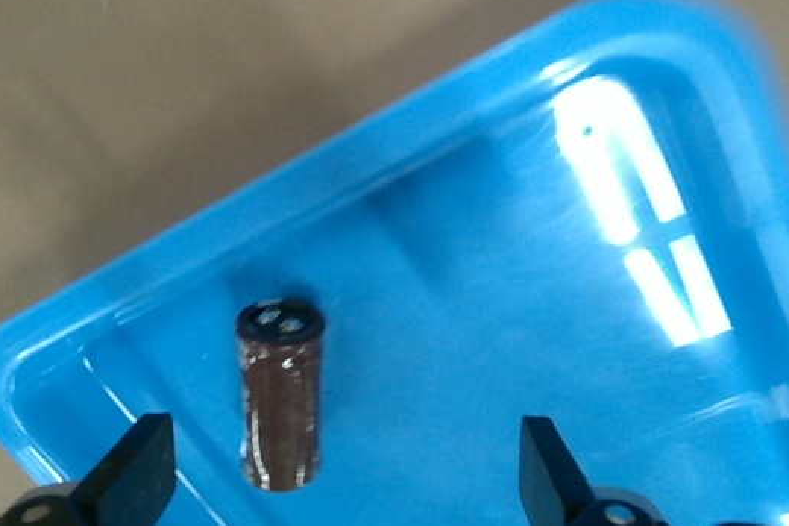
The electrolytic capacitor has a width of 1 in.
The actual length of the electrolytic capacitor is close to 3 in.
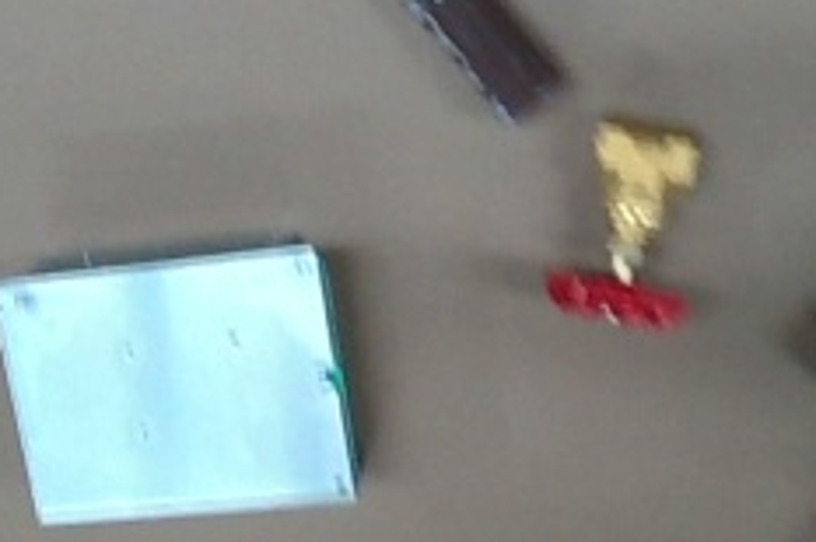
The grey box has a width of 5 in.
